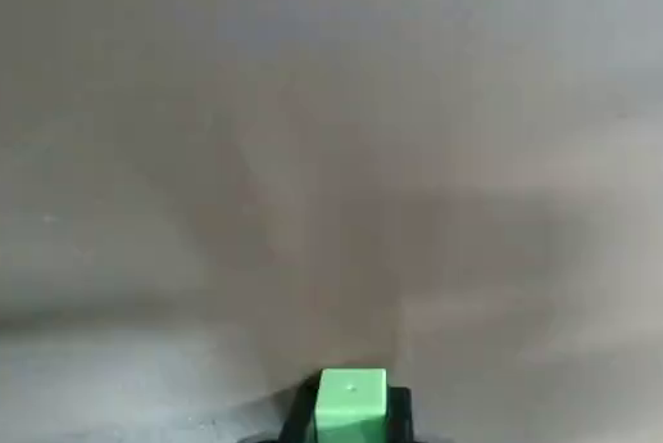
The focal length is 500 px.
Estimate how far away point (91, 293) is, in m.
0.130
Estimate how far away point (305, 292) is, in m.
0.140
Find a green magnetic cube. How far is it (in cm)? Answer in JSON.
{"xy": [350, 405], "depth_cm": 13.5}
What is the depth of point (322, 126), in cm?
12.3
